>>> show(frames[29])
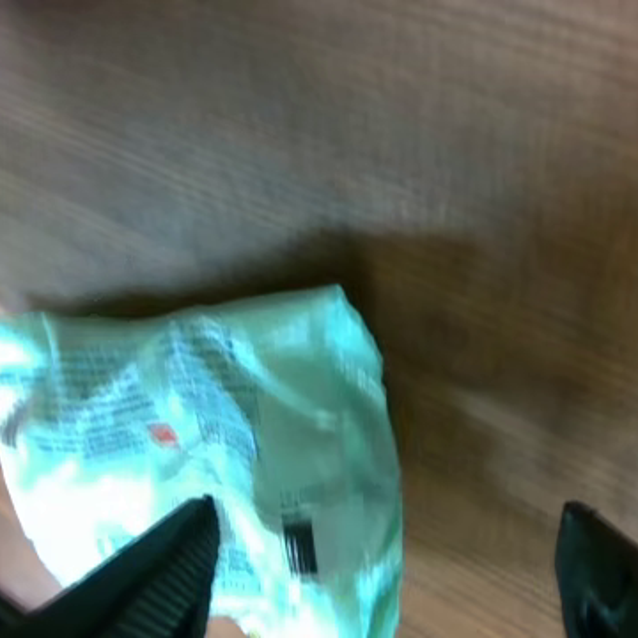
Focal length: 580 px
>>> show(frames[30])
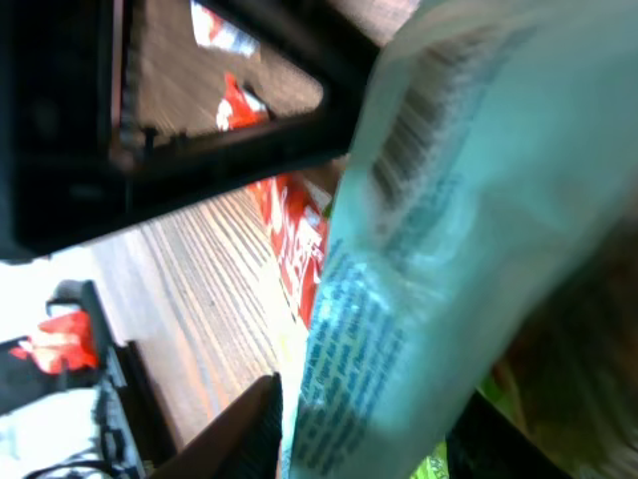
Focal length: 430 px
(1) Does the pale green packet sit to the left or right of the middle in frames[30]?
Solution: right
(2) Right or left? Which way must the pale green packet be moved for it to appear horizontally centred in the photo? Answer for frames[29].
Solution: right
